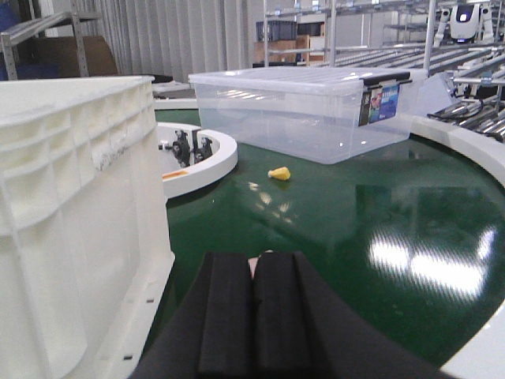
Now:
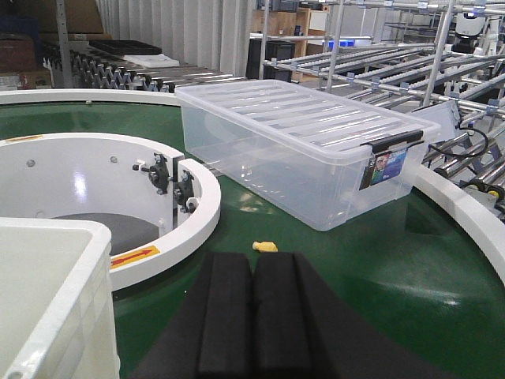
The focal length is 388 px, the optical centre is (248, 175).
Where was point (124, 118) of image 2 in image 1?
hidden
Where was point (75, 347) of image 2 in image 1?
[137, 133]
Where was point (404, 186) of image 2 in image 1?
[402, 132]
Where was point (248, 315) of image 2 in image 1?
on the gripper
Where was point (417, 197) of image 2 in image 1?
[416, 141]
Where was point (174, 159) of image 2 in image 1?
[193, 132]
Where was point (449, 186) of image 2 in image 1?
[442, 124]
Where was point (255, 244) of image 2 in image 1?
[270, 172]
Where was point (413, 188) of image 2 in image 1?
[411, 134]
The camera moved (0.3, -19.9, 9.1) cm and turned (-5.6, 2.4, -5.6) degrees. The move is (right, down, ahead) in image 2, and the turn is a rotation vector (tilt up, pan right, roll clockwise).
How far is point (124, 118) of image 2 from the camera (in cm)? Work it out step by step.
Match in image 1: hidden, so can't triangulate
Estimated depth ≈ 133.5 cm
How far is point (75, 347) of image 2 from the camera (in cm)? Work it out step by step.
Match in image 1: (137, 133)
Lens distortion: small
Corrected for the turn = (137, 133) rotated by (5.6, -2.4, 5.6) degrees = (124, 81)
Disparity in y = 81 - 347 = -266 px
Pixels from centre = 81 - 175 = -94 px
Depth = (focal length × move down - pixels from centre × move ahead) / disparity = (388 × (-19.9) - (-94) × 9.1) / (-266) = (-7721.2 - (-855.4)) / (-266) = -6865.8 / (-266) = 25.8 cm
